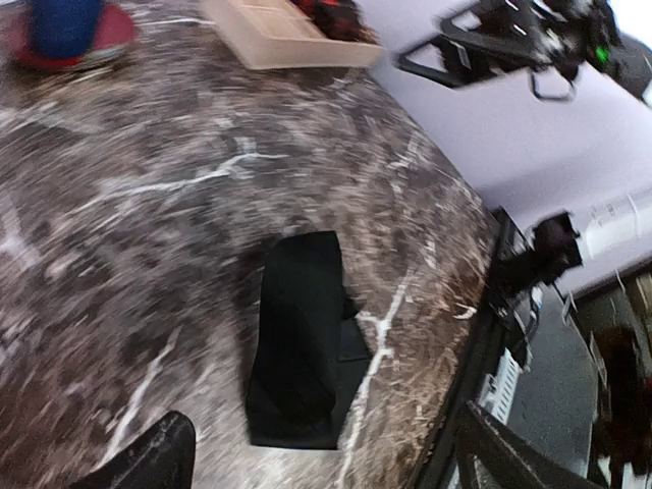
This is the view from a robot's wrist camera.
Q1. How far is point 158,279 from me, looking through this camera? A rough figure will do. Tell me briefly.
A1. It's about 9 inches away.

Q2. Let me know whether point 48,263 is farther from the camera than 20 inches. Return a boolean.
A2. false

Q3. Need depth of point 560,338 from the camera. A rough figure will do. Tell me briefly.
A3. It's 23 inches away.

Q4. Farther one, point 496,448 or point 161,325? Tell me briefly.
A4. Point 161,325, by depth.

